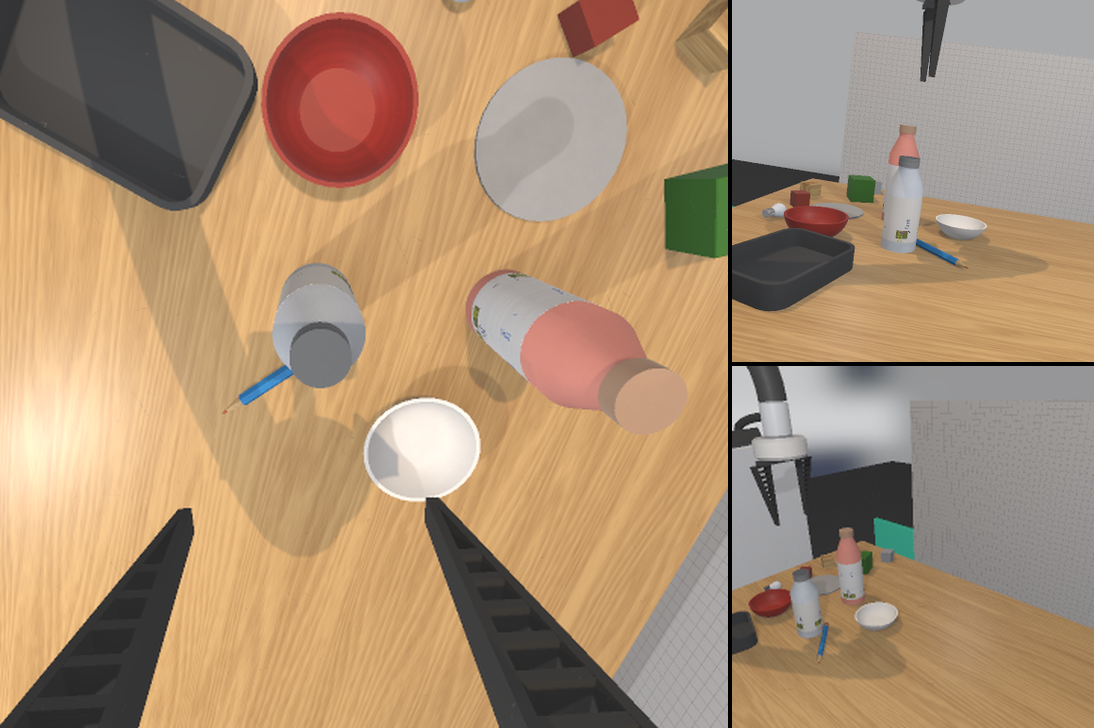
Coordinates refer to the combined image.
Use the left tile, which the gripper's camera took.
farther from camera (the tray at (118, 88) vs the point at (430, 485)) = The point at (430, 485).
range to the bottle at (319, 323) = 24.6 centimetres.
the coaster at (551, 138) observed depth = 34.4 centimetres.
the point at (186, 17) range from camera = 27.9 centimetres.
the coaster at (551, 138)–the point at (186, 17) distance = 23.5 centimetres.
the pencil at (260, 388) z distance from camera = 37.6 centimetres.
